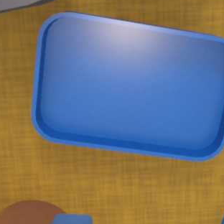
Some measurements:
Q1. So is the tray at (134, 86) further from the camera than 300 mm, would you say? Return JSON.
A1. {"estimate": false}

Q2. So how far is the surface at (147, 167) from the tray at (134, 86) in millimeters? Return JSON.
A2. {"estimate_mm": 48}

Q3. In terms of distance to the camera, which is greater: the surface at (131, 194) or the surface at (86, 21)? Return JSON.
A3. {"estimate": "surface at (131, 194)"}

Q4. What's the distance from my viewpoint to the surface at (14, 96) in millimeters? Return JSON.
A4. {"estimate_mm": 195}

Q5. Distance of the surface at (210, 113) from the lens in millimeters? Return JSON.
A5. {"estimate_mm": 191}

